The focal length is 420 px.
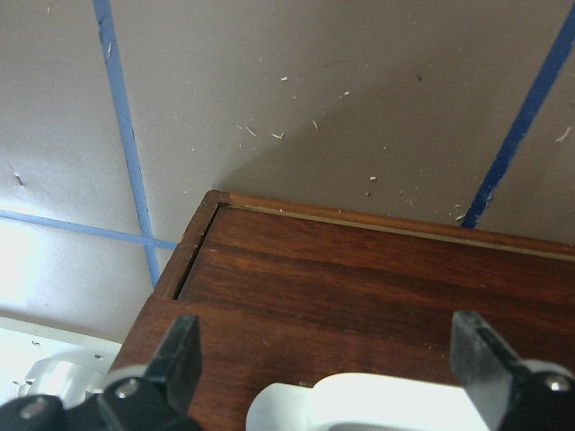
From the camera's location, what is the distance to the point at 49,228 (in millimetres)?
367

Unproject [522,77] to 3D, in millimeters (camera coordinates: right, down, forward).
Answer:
(118, -71, 217)

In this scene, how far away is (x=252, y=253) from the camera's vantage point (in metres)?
0.258

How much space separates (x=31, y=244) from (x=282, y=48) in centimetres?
30.8

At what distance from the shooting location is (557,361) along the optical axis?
0.217 meters

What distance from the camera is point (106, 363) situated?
0.502 meters

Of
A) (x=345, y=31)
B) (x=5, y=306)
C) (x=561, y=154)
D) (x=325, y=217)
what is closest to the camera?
(x=345, y=31)

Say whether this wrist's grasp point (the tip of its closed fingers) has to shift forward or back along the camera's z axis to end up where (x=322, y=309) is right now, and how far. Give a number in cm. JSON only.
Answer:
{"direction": "forward", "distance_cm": 7.1}

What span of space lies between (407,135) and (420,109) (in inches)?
0.68

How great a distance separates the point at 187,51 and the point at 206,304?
143 mm

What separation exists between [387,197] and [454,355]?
0.155m

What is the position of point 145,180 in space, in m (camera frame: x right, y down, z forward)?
(-0.110, -0.025, 0.310)

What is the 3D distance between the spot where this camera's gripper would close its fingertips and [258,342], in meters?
0.066

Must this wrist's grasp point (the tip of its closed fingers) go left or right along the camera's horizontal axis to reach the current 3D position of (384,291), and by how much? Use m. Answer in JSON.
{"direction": "right", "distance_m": 0.041}

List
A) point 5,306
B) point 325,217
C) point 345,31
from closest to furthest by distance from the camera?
point 345,31, point 325,217, point 5,306

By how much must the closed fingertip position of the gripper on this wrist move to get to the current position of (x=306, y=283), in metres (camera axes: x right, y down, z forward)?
(-0.004, 0.001, 0.084)

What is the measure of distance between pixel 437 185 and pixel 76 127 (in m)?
0.245

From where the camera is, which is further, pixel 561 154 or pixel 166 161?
pixel 166 161

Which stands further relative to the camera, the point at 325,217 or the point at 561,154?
the point at 325,217

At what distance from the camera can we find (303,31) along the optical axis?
22.0cm

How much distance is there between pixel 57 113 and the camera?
0.283 metres

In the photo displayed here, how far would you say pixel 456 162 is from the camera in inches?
10.10

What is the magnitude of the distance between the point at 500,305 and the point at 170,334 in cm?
19.4

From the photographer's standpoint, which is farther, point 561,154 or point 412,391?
point 561,154

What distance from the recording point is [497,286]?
25.2 cm

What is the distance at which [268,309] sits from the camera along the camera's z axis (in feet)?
0.747

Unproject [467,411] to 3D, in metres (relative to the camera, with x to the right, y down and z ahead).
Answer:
(0.077, 0.087, 0.186)
